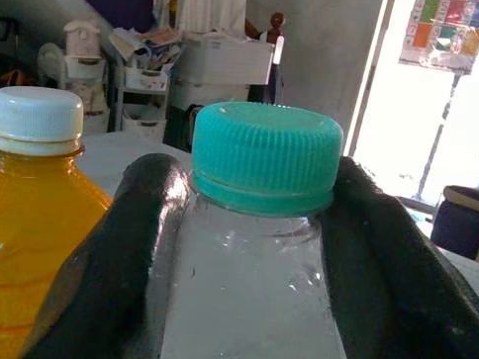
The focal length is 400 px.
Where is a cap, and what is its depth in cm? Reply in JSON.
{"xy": [268, 155], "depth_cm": 7.0}
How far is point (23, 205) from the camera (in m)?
0.14
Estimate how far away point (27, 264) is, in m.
0.13
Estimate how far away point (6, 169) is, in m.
0.14
